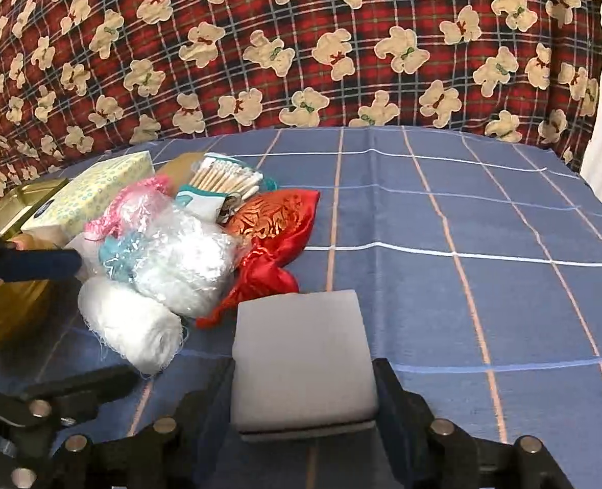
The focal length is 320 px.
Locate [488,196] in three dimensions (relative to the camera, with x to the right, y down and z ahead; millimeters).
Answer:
(183, -52, 267)

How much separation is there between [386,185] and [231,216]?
0.156 m

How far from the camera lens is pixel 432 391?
0.126 m

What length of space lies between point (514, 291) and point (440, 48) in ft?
1.175

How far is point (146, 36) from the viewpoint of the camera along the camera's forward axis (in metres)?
0.356

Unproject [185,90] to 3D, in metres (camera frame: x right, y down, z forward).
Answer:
(-0.178, -0.245, 0.425)

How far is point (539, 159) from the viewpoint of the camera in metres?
0.348

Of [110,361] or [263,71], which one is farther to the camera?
[263,71]

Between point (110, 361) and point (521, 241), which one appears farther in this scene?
point (521, 241)

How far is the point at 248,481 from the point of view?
10.1cm

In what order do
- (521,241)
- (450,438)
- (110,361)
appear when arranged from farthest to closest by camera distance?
1. (521,241)
2. (110,361)
3. (450,438)

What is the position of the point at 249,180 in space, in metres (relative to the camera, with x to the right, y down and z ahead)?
(-0.039, -0.050, 0.236)

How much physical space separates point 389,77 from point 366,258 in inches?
12.75

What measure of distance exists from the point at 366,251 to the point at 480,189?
0.538 ft

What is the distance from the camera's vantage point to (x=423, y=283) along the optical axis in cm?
18.4

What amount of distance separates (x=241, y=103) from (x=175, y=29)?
0.165 metres

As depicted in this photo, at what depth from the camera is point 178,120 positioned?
46.5cm

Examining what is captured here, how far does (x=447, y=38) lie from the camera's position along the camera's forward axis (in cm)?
33.2

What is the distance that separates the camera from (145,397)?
0.440 feet

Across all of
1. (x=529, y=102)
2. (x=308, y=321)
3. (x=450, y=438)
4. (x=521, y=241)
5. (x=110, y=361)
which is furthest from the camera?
(x=529, y=102)

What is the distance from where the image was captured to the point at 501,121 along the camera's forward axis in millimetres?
392

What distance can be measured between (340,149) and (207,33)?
26.3 centimetres

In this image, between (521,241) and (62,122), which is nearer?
(521,241)
